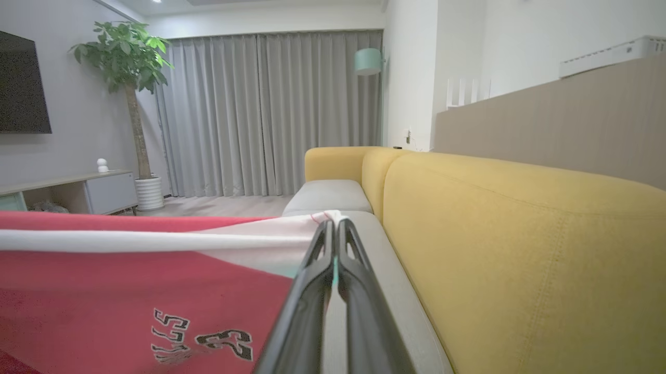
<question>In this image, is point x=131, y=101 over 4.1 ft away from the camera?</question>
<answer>Yes</answer>
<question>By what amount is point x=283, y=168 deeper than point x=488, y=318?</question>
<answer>Around 11 ft</answer>
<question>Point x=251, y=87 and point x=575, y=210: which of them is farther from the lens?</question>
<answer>Point x=251, y=87</answer>
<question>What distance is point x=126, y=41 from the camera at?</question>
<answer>Around 8 ft</answer>
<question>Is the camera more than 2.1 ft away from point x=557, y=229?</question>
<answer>No</answer>
